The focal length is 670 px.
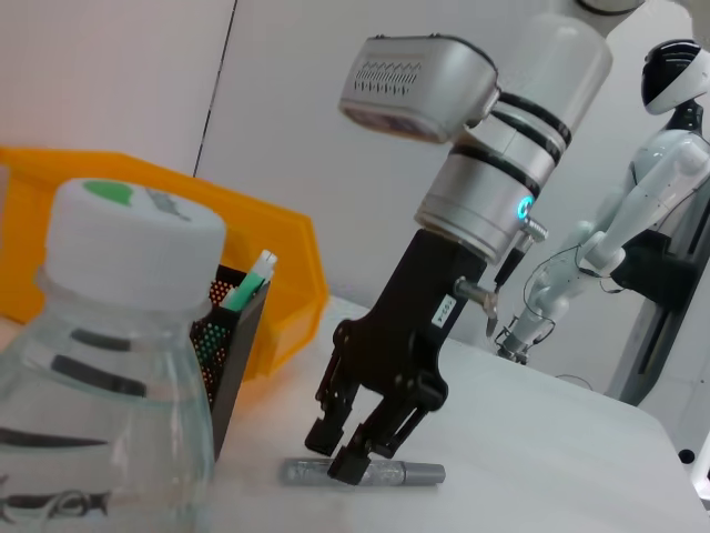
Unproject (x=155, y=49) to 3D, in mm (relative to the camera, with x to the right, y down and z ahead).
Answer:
(-191, -220, 680)

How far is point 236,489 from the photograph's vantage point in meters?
0.367

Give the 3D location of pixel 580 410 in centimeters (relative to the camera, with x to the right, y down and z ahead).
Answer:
(23.0, 13.9, 67.1)

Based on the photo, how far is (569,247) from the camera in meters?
1.977

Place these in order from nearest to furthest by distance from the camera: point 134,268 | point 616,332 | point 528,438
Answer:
1. point 134,268
2. point 528,438
3. point 616,332

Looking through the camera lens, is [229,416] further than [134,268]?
Yes

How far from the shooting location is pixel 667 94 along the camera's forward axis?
1.869m

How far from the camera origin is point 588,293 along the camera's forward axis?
2.351 m

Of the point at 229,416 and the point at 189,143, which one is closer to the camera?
the point at 229,416

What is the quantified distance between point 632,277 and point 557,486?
1.525m

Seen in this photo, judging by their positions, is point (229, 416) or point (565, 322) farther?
point (565, 322)

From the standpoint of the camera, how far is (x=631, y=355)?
1984mm

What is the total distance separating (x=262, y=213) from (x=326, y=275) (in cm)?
30.6

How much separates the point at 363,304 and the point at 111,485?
71.5 centimetres

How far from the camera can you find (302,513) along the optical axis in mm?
363

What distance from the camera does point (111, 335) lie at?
0.403 ft

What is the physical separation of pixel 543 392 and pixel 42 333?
0.630 meters

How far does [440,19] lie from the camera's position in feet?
2.517

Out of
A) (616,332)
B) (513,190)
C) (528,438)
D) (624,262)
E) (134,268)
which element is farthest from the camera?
(616,332)

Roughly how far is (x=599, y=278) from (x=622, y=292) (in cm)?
56.7

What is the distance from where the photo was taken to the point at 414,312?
37.0cm

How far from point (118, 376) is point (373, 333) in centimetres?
26.3

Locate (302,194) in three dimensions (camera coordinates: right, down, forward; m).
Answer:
(-0.056, -0.092, 0.833)
